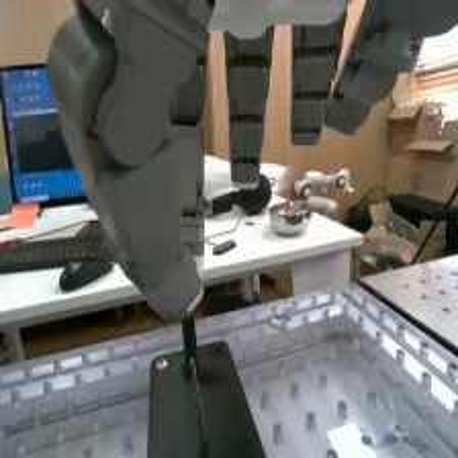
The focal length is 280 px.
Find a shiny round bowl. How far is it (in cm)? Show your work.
Pixel: (287, 217)
Endpoints: (270, 222), (308, 215)
Span in the image = sqrt((308 - 270)^2 + (222 - 215)^2) = 39 px
True span ≈ 9.9 cm
Distance = focal length * true span / span in the image = 280 * 9.9 / 39 = 71.1 cm
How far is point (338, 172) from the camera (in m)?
2.774
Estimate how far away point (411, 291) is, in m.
0.325
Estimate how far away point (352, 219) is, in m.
2.884
